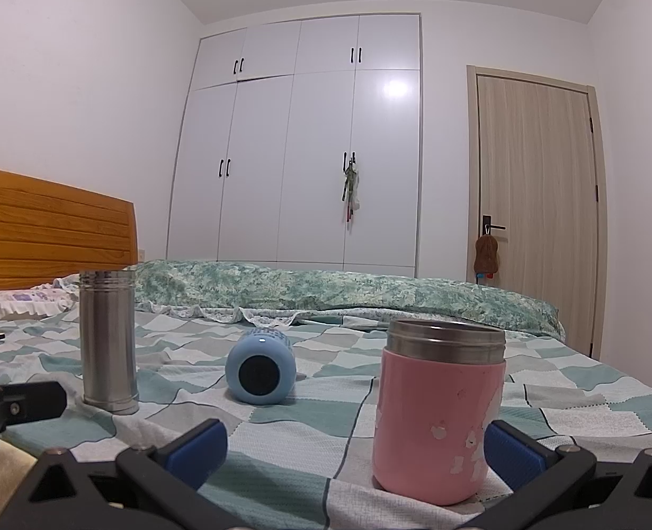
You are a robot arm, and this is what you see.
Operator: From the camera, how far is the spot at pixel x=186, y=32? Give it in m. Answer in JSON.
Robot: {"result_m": 2.60}
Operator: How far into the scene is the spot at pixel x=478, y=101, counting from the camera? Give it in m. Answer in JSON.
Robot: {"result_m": 2.27}
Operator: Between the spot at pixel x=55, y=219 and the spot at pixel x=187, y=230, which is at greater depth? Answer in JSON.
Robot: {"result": "spot at pixel x=187, y=230"}
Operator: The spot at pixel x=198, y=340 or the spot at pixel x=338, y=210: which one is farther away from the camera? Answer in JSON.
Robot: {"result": "spot at pixel x=338, y=210"}
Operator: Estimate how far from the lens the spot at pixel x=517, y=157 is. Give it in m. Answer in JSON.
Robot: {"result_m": 2.19}
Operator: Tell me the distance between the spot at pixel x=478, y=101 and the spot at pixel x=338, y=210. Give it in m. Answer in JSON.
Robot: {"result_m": 1.16}
